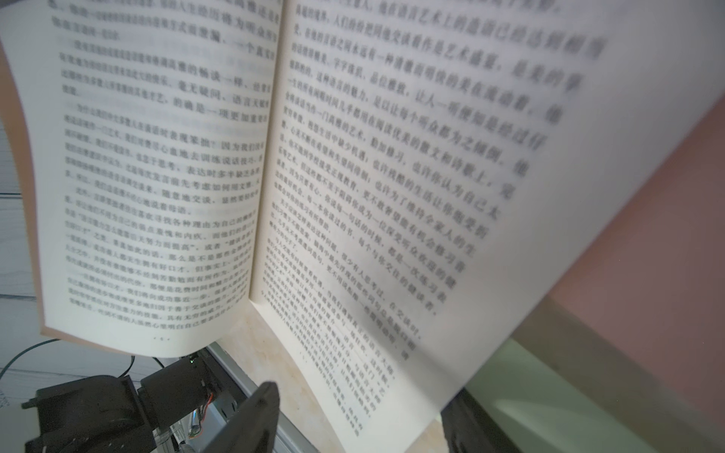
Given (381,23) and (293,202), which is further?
(293,202)

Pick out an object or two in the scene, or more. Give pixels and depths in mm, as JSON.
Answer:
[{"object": "green sticky note", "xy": [548, 392], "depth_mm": 82}, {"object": "pink sticky note", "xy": [647, 274], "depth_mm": 61}]

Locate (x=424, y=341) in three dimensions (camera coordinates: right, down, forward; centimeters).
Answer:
(2.6, 3.9, 9.9)

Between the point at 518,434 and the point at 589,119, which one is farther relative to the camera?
the point at 518,434

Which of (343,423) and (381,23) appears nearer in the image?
(381,23)

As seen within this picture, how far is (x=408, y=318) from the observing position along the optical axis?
10.2 centimetres

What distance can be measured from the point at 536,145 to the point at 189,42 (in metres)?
0.119

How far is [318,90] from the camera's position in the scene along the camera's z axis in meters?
0.100

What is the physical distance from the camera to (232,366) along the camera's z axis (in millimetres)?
280

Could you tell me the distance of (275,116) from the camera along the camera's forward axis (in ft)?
0.392

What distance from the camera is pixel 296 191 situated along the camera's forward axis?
12.4cm

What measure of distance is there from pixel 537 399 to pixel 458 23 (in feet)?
0.358

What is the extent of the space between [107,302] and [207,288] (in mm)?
49

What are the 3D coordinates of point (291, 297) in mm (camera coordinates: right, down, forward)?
(-40, 34, 149)

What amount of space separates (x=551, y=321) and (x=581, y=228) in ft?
0.096

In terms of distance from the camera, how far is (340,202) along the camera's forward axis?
0.107m

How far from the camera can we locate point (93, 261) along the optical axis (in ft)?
0.416

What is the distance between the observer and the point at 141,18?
0.302 ft
